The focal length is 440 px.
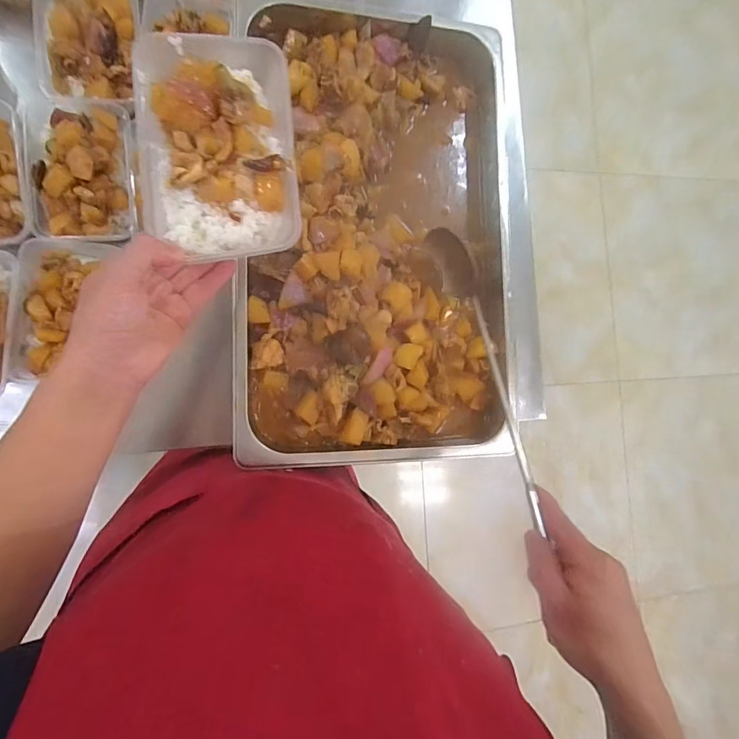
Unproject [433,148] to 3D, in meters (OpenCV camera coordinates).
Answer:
(0.079, -0.283, 0.563)

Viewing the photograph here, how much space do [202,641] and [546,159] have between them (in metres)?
1.985

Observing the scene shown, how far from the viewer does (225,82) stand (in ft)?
1.006

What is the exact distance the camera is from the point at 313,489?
16.40 inches

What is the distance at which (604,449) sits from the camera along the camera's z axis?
5.296 feet

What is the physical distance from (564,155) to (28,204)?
1827 millimetres

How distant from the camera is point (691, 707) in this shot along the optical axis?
5.213 feet

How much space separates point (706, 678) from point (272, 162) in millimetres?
2141

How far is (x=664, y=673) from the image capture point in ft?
5.307

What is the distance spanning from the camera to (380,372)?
481mm

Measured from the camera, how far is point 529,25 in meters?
1.739

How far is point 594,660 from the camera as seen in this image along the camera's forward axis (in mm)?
324

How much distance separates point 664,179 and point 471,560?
5.398 feet

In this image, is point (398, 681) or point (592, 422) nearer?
point (398, 681)

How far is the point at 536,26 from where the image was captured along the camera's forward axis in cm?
173.4

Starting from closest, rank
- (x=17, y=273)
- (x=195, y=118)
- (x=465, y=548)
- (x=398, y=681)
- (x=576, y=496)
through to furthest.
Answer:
1. (x=398, y=681)
2. (x=195, y=118)
3. (x=17, y=273)
4. (x=465, y=548)
5. (x=576, y=496)

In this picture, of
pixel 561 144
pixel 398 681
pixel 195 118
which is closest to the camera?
pixel 398 681

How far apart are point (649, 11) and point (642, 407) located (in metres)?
1.633

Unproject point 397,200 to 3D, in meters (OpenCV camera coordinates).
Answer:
(0.033, -0.211, 0.546)

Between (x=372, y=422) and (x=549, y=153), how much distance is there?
1.710 metres

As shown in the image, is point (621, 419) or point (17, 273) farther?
point (621, 419)

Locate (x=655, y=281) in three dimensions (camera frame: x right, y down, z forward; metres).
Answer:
(1.082, -0.337, 1.741)

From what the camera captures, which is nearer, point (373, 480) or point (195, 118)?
point (195, 118)
